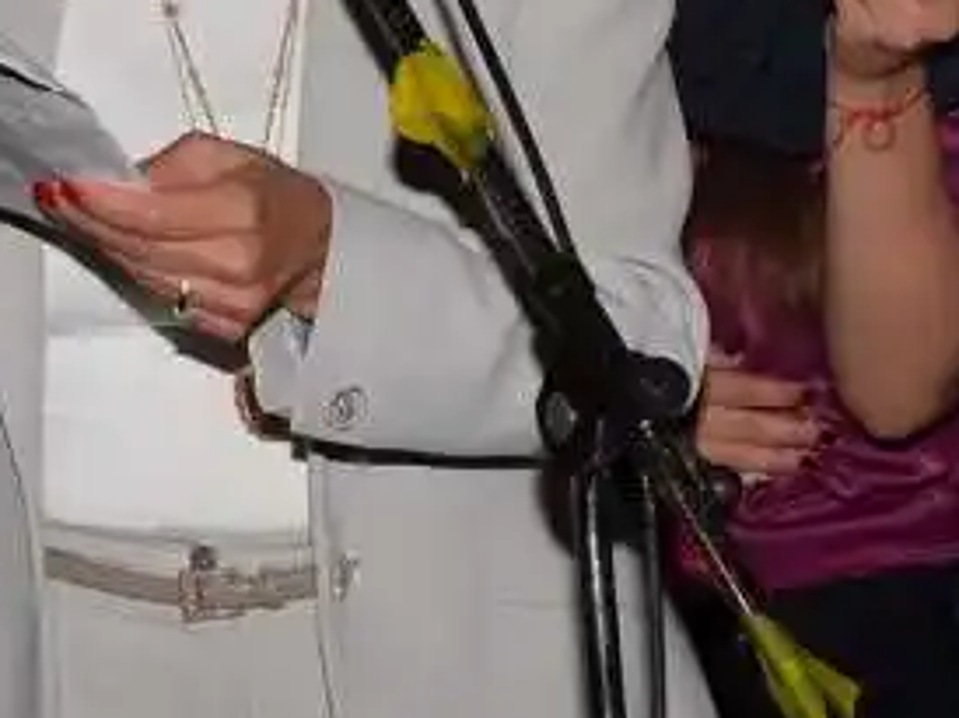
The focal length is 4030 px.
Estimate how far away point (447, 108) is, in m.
2.473
